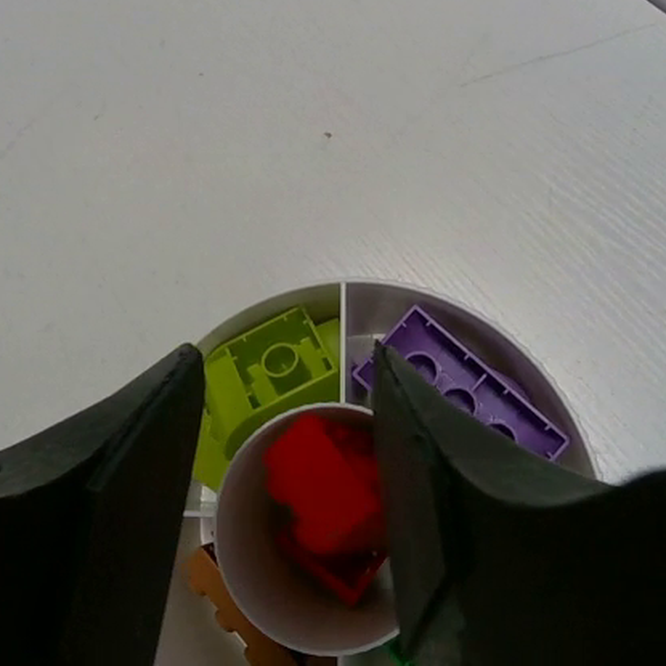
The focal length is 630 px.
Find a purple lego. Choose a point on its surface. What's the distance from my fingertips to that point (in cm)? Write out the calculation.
Where the fingertips would meet: at (286, 360), depth ≈ 14.9 cm
Purple lego: at (485, 393), depth ≈ 19.9 cm
Forward = object depth − fingertip depth = 19.9 − 14.9 = 5.0 cm
Right of the fingertips ≈ 6.1 cm
Down from the fingertips ≈ 1.6 cm
Distance = √(forward² + right² + down²) = √(5.0² + 6.1² + 1.6²) = 8.0 cm
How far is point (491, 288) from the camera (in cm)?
29.1
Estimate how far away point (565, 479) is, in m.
0.074
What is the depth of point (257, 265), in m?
0.318
